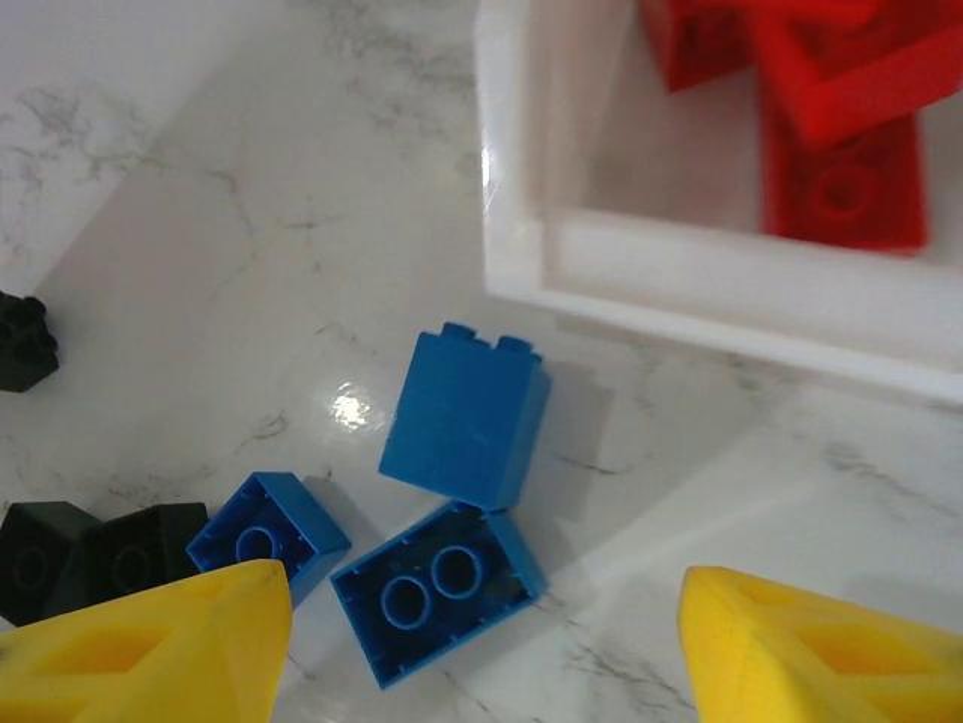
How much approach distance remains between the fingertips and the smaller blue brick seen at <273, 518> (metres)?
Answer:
About 0.065 metres, forward only.
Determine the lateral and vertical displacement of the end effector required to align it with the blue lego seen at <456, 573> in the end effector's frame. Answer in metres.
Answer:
The alignment correction needed for the blue lego seen at <456, 573> in the end effector's frame is 0.007 metres to the left and 0.040 metres down.
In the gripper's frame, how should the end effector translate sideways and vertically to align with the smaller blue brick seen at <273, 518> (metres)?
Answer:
Shift 0.061 metres to the left and 0.039 metres down.
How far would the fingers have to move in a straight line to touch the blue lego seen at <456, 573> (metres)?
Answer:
The gap is 0.062 metres.
